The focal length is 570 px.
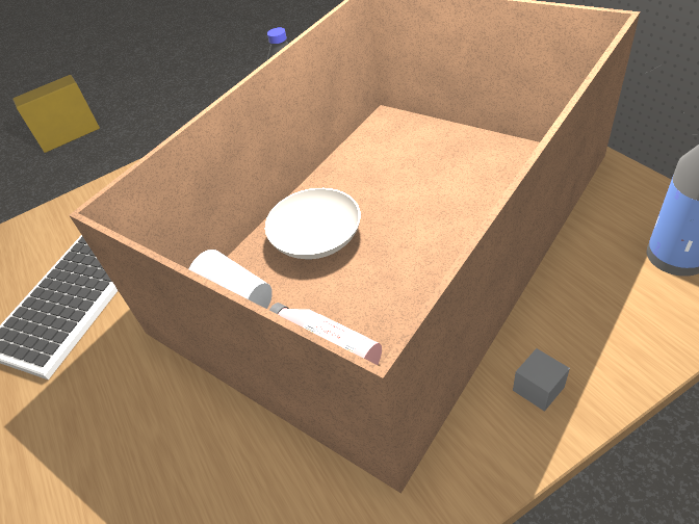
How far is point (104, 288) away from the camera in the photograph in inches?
31.78

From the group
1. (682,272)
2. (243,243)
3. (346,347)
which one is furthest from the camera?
(243,243)

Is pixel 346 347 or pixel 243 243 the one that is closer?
pixel 346 347

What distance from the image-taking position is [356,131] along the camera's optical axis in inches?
39.88

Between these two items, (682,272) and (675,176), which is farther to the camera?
(682,272)

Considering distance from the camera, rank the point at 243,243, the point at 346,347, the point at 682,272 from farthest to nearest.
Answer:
the point at 243,243 > the point at 682,272 > the point at 346,347

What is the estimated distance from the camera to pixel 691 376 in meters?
0.63

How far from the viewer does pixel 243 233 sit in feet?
2.80

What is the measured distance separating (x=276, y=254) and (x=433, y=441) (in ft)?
1.17

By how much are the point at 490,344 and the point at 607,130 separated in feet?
1.24

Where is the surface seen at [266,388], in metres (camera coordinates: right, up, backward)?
(-0.089, -0.135, -0.605)

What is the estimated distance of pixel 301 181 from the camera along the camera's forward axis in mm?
932

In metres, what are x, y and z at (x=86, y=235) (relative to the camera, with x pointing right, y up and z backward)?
(-0.290, 0.029, -0.613)

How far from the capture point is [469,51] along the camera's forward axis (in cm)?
88.4

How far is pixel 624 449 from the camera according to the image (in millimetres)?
1186

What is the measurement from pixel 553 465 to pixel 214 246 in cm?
50.8

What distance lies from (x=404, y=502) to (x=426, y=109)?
0.67 m

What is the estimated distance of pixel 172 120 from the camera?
229.4 centimetres

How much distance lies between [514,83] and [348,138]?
0.28 metres

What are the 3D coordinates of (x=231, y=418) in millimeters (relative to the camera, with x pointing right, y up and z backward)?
(-138, -183, -659)

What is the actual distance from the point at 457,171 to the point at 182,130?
1.414 feet

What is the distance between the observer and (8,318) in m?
0.79
